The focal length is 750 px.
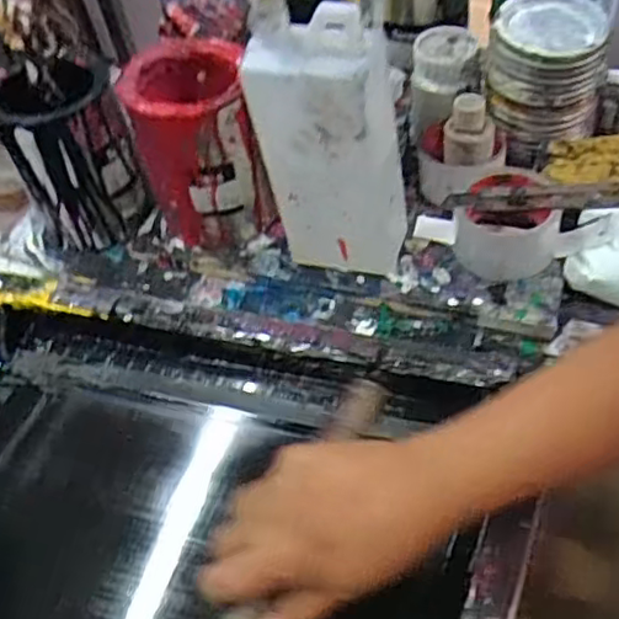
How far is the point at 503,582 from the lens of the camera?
0.414 metres

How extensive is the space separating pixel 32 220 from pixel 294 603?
21.12 inches

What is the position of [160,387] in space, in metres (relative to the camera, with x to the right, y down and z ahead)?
(-0.118, 0.064, 0.616)

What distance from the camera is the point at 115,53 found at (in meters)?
2.270

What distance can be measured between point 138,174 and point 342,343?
29.6 centimetres

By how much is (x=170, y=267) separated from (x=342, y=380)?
9.44 inches

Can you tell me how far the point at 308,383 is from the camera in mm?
582

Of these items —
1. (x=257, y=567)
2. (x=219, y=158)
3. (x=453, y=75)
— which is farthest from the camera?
(x=453, y=75)

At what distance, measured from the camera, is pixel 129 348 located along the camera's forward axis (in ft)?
2.100

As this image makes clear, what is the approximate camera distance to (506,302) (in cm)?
63.0

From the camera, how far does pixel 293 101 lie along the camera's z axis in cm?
55.7

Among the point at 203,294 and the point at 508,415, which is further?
the point at 203,294

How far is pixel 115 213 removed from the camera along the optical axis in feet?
2.448

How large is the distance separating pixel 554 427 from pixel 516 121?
40.1 centimetres

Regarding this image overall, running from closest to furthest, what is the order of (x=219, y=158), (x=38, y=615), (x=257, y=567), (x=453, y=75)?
(x=257, y=567) → (x=38, y=615) → (x=219, y=158) → (x=453, y=75)

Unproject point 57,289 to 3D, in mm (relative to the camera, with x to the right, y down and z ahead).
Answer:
(-214, -15, 677)

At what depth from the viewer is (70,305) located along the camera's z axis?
661 millimetres

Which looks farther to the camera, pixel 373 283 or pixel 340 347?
pixel 373 283

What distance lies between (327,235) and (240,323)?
0.109 metres

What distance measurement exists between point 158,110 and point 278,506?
35.9cm

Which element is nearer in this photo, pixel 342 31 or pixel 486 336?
pixel 342 31

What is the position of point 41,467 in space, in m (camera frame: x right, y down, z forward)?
(-0.203, 0.121, 0.588)

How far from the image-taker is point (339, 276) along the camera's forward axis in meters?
0.676
